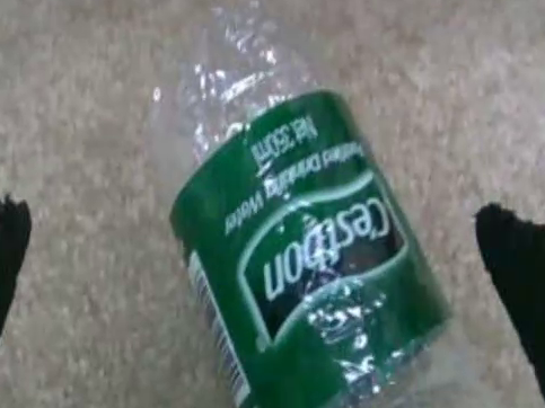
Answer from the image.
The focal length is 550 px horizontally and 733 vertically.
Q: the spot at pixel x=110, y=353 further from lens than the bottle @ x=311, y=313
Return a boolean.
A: True
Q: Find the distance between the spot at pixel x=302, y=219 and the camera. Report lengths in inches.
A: 5 in.
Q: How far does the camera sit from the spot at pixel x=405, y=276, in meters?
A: 0.13 m from the camera.
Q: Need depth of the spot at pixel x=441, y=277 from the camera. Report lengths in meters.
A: Approximately 0.20 m.
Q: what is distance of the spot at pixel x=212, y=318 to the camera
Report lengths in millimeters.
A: The spot at pixel x=212, y=318 sits about 140 mm away.
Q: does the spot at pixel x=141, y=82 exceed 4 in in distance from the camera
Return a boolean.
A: True
